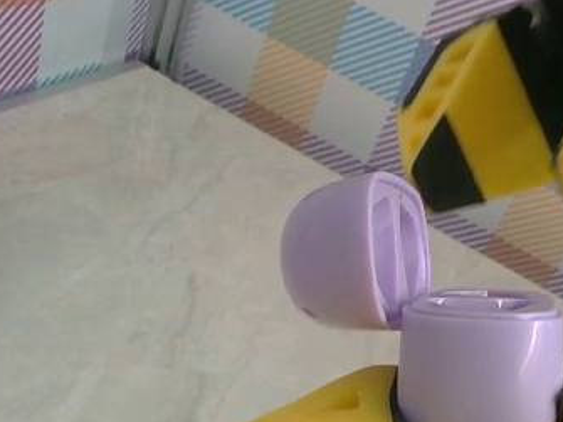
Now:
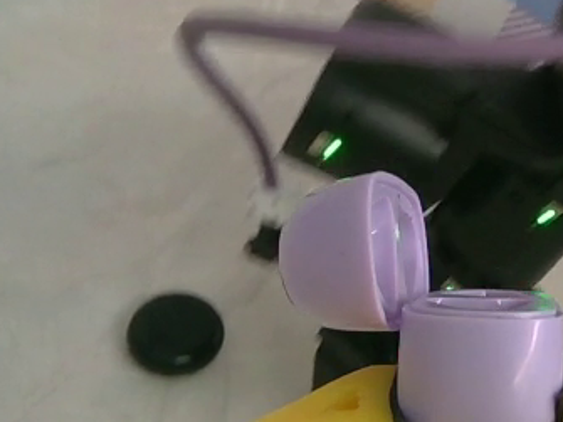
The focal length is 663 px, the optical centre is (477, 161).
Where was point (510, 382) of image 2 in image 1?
moved
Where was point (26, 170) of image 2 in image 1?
out of view
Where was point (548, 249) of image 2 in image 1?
moved
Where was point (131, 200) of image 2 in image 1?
[9, 399]
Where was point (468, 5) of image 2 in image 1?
[347, 108]
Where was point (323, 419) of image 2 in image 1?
on the gripper
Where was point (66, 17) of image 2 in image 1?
out of view
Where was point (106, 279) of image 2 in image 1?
out of view
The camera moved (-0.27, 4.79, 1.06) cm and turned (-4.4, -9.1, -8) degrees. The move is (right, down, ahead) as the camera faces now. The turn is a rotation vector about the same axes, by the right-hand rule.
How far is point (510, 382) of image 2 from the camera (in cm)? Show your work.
Match in image 1: it moved, so can't triangulate
Depth ≈ 7.1 cm
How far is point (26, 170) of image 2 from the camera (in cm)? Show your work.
Match in image 1: out of view, so can't triangulate
Depth ≈ 40.3 cm
